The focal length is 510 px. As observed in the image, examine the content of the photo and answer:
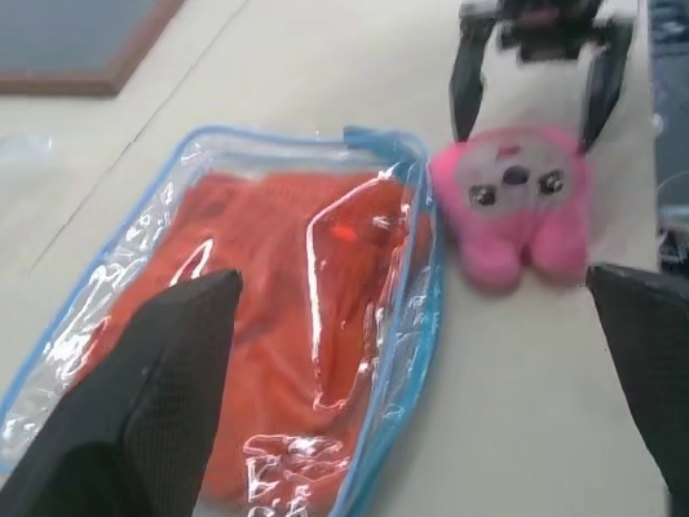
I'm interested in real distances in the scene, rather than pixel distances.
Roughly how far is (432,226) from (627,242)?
0.377 feet

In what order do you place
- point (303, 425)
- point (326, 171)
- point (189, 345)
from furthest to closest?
point (326, 171)
point (303, 425)
point (189, 345)

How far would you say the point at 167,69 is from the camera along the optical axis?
19.68 inches

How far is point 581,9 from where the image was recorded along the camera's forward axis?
0.269 meters

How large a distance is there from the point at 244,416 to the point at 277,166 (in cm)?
19.1

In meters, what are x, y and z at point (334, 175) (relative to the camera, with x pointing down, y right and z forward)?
(-0.055, -0.007, 0.335)

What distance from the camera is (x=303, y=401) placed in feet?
0.808

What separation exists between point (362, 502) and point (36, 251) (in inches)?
11.92

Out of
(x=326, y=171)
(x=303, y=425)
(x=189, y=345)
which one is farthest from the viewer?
(x=326, y=171)

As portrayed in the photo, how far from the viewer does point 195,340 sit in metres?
0.076

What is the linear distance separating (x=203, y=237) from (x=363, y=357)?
0.135 metres

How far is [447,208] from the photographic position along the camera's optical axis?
0.992 feet

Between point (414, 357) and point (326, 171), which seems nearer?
point (414, 357)

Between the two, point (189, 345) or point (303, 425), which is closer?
point (189, 345)

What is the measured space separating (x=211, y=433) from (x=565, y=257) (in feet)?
0.807

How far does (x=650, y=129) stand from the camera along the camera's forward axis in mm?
336

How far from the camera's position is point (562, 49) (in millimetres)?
294

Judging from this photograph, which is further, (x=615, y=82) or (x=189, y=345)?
(x=615, y=82)

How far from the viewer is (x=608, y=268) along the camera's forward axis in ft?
0.308

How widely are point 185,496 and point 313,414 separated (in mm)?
177

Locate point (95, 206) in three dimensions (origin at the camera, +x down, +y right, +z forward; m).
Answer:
(-0.041, -0.193, 0.396)

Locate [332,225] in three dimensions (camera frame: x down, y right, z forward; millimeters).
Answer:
(-20, -7, 308)

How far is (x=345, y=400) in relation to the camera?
0.247 m
